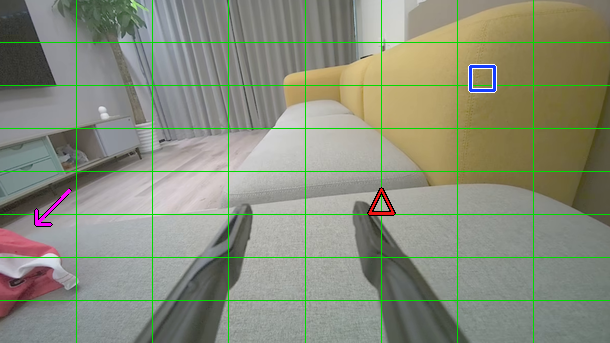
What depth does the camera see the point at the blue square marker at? 0.51 m.
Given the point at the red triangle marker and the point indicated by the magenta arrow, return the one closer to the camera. The point at the red triangle marker.
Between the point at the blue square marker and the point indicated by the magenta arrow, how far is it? 2.29 m.
